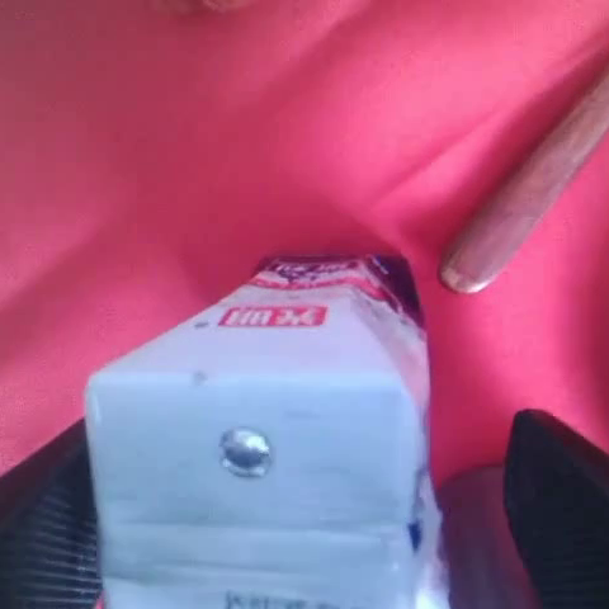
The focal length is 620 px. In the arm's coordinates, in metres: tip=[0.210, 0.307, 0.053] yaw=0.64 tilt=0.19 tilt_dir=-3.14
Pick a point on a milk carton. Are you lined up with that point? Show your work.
Milk carton: at (283, 433)
Where the gripper would land: (325, 454)
Error right in the picture ≈ -0.002 m
Error up in the picture ≈ 0.023 m
Picture right, in the arm's axes = (cos(yaw), sin(yaw)) = (cos(0.64), sin(0.64)) = (0.802, 0.597)
Picture up, in the arm's axes = (-sin(yaw), cos(yaw)) = (-0.597, 0.802)
Move = error right × picture right + error up × picture up = -0.002 × (0.802, 0.597) + 0.023 × (-0.597, 0.802) = (-0.015, 0.017) m
Target = tip + move = (0.210, 0.307) + (-0.015, 0.017) = (0.195, 0.324) m
Length of the move = √((-0.015)² + 0.017²) = 0.023 m
Lined up (within 0.02 m)? 0.023 ≥ 0.02, so no
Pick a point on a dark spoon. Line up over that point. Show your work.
Dark spoon: at (561, 166)
Where the gripper would land: (325, 454)
Error right in the picture ≈ 0.052 m
Error up in the picture ≈ 0.053 m
Picture right, in the arm's axes = (cos(yaw), sin(yaw)) = (cos(0.64), sin(0.64)) = (0.802, 0.597)
Picture up, in the arm's axes = (-sin(yaw), cos(yaw)) = (-0.597, 0.802)
Move = error right × picture right + error up × picture up = 0.052 × (0.802, 0.597) + 0.053 × (-0.597, 0.802) = (0.010, 0.074) m
Target = tip + move = (0.210, 0.307) + (0.010, 0.074) = (0.220, 0.381) m
Length of the move = √(0.010² + 0.074²) = 0.075 m
Lined up before the move (within 0.02 m)? 0.075 ≥ 0.02, so no
